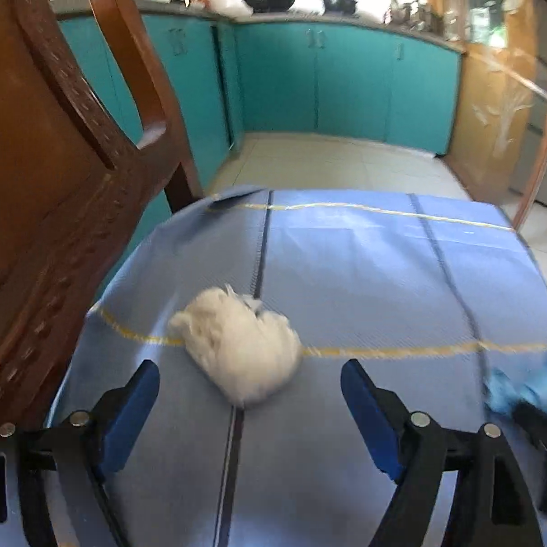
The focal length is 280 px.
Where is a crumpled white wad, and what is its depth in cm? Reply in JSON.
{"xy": [241, 346], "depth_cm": 12.4}
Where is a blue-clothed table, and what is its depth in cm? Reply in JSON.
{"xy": [350, 253], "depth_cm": 21.2}
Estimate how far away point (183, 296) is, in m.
0.202
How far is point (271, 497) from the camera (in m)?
0.111
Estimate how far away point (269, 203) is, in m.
0.269
